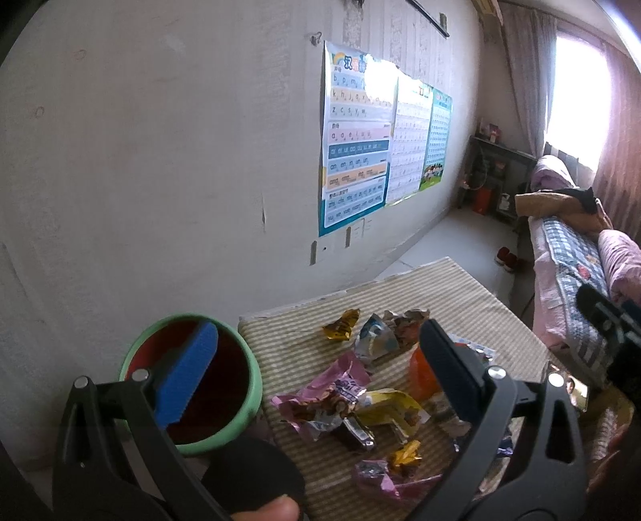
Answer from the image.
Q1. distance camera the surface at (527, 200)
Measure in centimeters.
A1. roughly 106.2 cm

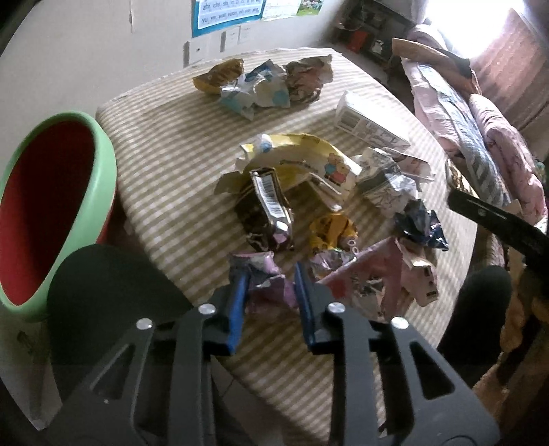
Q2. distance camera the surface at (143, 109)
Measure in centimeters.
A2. roughly 20.7 cm

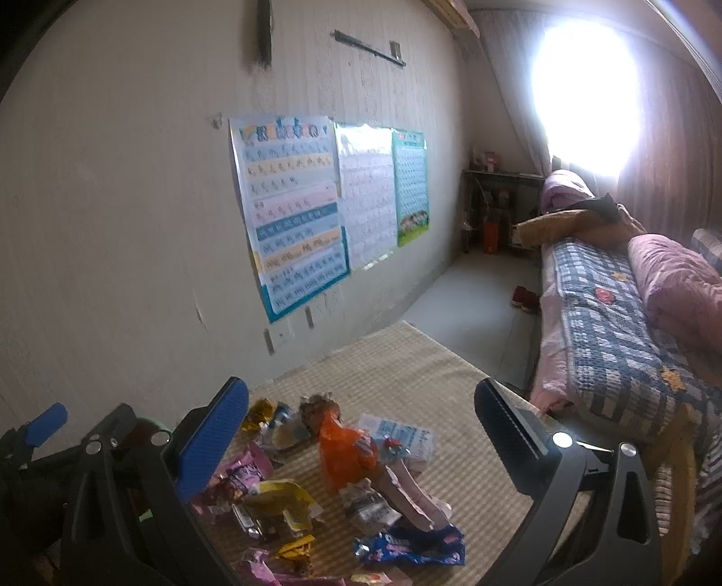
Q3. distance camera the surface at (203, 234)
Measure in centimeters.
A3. roughly 55.9 cm

